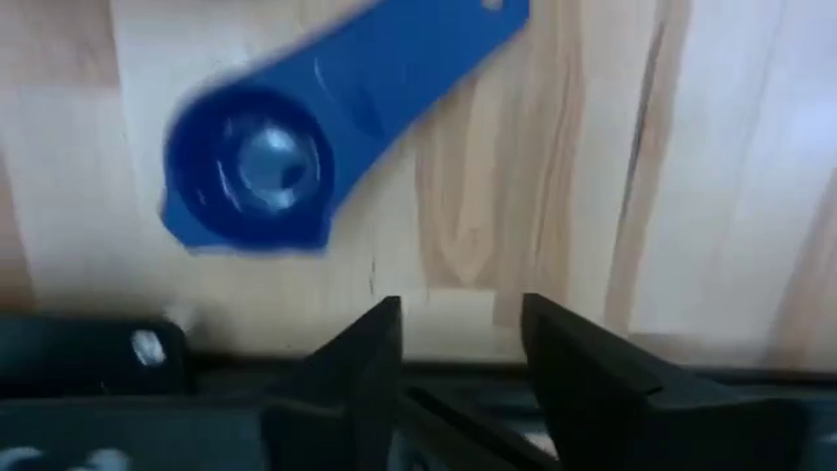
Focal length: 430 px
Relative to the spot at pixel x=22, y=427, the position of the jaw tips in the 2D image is higher.
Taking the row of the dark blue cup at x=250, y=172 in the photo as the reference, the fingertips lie below it.
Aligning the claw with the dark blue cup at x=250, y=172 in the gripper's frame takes 6.7cm to the left and 2.9cm up.
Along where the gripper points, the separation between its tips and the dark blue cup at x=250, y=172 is 4.2cm.
